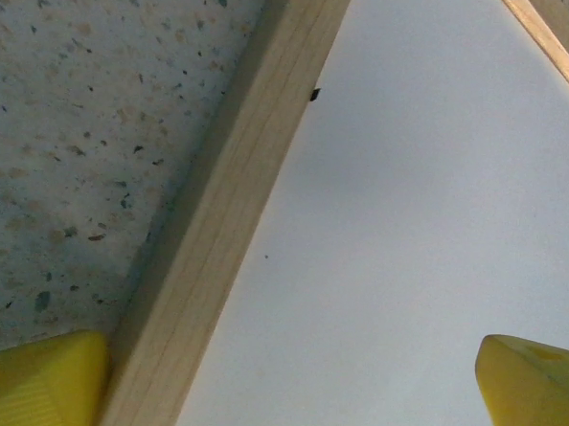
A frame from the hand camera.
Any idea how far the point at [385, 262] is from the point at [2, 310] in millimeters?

143 millimeters

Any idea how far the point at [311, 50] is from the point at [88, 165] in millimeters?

81 millimeters

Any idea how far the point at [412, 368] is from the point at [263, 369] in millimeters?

91 millimeters

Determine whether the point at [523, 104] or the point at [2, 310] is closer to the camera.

The point at [2, 310]

